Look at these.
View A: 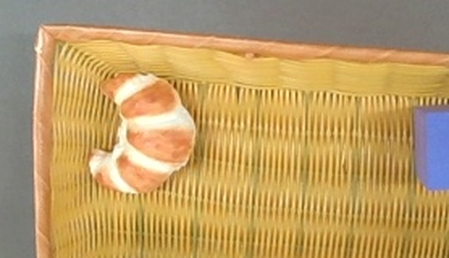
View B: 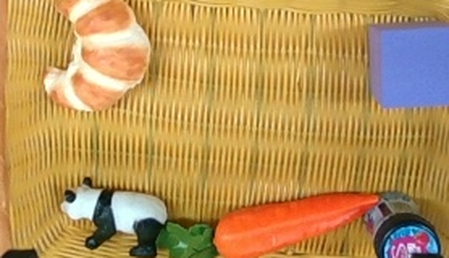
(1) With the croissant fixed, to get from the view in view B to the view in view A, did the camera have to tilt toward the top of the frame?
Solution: yes
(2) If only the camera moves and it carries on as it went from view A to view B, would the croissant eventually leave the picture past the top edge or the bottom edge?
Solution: the top edge
